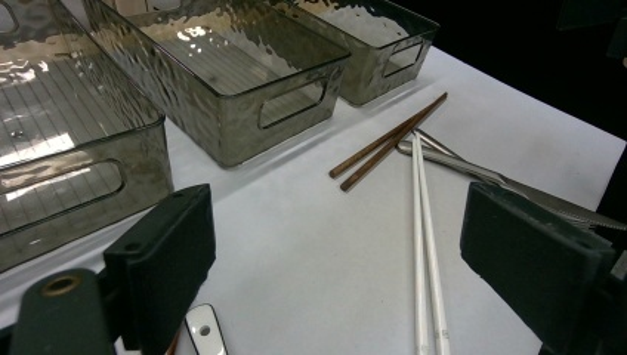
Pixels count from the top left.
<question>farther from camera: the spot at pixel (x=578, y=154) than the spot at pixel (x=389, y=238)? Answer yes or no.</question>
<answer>Yes</answer>
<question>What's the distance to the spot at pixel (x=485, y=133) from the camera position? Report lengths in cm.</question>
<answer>40.5 cm</answer>
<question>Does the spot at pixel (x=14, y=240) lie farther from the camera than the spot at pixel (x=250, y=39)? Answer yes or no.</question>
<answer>No</answer>
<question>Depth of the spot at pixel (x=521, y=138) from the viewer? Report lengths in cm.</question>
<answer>41.3 cm</answer>
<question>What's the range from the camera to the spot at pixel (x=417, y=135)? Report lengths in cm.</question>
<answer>36.8 cm</answer>
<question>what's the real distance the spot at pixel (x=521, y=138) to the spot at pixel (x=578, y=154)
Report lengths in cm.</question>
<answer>7.8 cm</answer>
